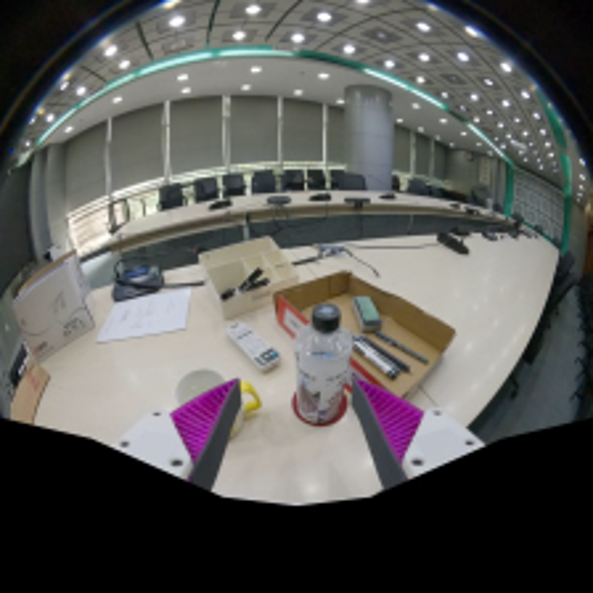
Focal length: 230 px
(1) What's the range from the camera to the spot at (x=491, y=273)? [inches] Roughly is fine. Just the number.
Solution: 31
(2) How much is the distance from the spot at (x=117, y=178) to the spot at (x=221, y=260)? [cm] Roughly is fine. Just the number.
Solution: 492
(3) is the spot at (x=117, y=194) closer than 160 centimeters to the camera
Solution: No.
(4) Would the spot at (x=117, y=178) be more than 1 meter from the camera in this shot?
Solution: Yes.
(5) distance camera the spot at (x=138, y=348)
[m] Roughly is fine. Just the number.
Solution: 0.44
